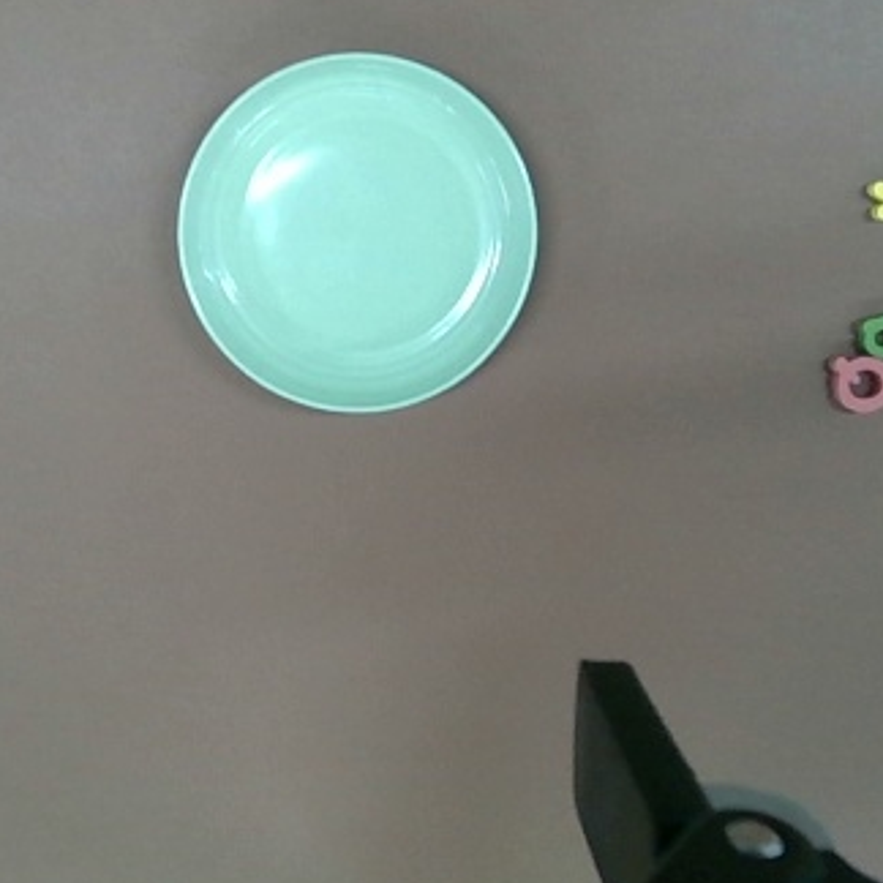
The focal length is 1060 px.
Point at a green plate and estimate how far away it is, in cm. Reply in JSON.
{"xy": [355, 222], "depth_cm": 60.9}
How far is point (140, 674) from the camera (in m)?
0.656
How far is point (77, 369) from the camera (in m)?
0.633
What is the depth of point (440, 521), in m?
0.635
